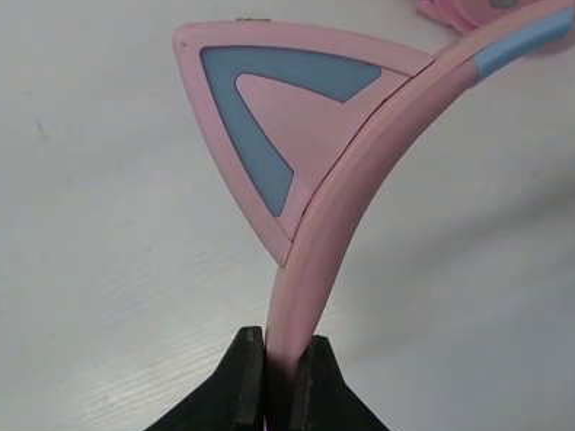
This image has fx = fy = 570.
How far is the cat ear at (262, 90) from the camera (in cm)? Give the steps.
True span ≈ 4.1 cm
Opposite edges: (179, 29), (344, 151)
Span in the image = sqrt((344 - 179)^2 + (151 - 29)^2) = 205 px
Distance = focal length * true span / span in the image = 570 * 4.1 / 205 = 11.4 cm
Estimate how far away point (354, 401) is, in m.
0.096
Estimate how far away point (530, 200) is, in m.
0.389
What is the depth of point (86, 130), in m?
0.419
